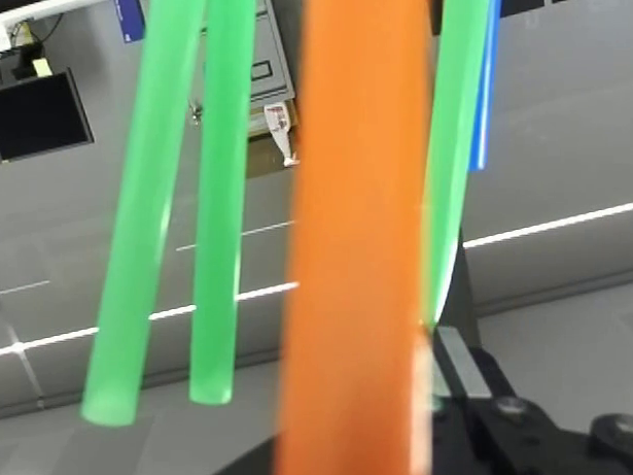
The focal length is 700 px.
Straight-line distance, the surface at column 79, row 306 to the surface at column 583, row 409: 8.9 feet.
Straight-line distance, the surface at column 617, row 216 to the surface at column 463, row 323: 3.4 feet.
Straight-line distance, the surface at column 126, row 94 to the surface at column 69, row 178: 1.9 feet.
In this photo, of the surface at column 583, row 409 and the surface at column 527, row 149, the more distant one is the surface at column 527, row 149.
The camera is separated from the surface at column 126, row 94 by 11.6 feet.
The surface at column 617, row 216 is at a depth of 12.4 feet.
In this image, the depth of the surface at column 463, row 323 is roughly 11.4 feet.
